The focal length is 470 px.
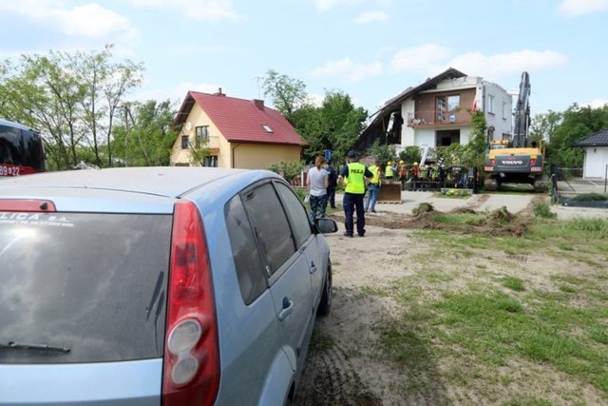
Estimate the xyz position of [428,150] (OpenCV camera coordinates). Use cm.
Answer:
(878, -367, 3272)

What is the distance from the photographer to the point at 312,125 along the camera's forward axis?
43562 millimetres

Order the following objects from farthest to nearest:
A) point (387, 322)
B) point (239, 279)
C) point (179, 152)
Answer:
1. point (179, 152)
2. point (387, 322)
3. point (239, 279)

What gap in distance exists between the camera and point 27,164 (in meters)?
9.87

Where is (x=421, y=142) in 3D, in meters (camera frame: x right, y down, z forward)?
(9.22, -4.78, 36.56)

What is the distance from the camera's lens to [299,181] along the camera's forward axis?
2884 centimetres

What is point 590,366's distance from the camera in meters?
3.68

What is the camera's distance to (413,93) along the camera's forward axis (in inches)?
1417

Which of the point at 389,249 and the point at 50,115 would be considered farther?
the point at 50,115

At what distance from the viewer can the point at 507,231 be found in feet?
33.4

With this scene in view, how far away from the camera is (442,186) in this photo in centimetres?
2331

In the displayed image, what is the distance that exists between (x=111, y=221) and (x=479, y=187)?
23388 mm

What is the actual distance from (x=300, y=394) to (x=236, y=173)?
165 cm

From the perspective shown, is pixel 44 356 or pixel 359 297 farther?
pixel 359 297

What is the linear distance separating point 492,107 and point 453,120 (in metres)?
3.82

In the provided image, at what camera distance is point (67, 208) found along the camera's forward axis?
1.78 metres

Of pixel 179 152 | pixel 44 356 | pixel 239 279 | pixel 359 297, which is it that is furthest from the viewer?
pixel 179 152

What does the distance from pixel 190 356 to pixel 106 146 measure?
28.5 meters

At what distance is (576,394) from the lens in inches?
130

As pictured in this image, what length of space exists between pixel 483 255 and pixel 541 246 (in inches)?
66.3

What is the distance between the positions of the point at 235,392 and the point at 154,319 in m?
0.39

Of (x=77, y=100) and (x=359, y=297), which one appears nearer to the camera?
(x=359, y=297)

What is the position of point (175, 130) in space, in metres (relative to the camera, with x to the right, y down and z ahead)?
(-10.48, -5.88, 37.88)
